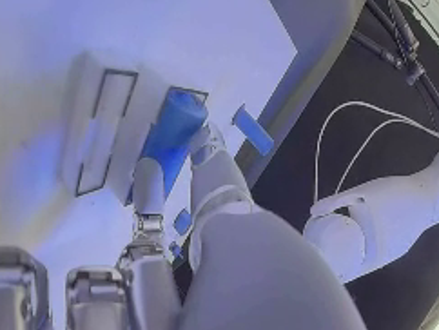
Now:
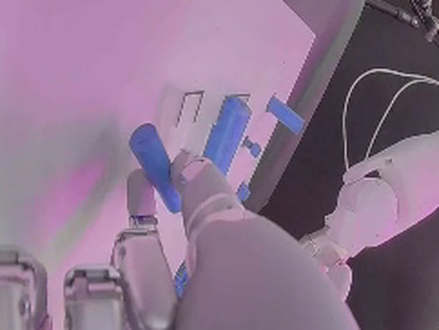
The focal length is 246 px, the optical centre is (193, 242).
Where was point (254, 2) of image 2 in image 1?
out of view
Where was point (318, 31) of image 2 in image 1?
[301, 49]
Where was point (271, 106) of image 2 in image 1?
[238, 118]
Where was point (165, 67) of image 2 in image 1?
[82, 29]
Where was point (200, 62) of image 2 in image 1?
[140, 34]
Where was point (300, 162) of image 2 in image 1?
[266, 187]
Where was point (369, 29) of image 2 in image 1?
[352, 63]
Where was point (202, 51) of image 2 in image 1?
[144, 19]
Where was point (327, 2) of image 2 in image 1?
[315, 17]
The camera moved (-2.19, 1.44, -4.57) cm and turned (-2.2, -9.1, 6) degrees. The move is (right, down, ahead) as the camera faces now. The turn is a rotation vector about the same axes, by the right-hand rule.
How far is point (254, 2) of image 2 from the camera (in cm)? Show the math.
Match in image 1: out of view, so can't triangulate
Estimated depth: about 14.7 cm
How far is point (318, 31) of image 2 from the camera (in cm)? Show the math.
Match in image 1: (301, 49)
Lens distortion: too large to triangulate
Estimated depth: about 28.5 cm
